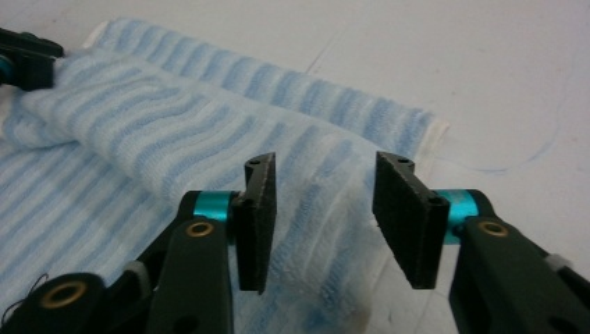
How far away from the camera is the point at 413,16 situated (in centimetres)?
20.2

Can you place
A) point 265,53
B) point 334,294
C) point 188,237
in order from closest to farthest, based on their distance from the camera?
point 188,237, point 334,294, point 265,53

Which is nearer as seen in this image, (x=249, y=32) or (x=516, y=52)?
(x=516, y=52)

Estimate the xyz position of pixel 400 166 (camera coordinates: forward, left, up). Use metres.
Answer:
(0.092, -0.032, 0.000)

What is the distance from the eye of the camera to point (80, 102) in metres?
0.184

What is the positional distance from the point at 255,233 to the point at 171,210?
101 mm

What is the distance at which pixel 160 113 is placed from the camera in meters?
0.181

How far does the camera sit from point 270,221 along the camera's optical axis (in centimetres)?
9.1

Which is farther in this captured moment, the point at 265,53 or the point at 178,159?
the point at 265,53

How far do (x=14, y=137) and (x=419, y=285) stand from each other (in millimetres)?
253

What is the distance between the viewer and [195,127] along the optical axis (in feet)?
0.575

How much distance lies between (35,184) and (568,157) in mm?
289

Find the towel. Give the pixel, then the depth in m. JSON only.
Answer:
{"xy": [173, 118], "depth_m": 0.179}

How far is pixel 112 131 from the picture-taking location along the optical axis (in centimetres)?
17.1

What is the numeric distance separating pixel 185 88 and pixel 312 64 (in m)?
0.084

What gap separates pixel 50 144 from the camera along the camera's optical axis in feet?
0.640

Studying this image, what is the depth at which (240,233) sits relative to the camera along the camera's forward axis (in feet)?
0.243

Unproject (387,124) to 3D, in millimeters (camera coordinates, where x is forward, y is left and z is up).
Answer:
(157, -48, 22)
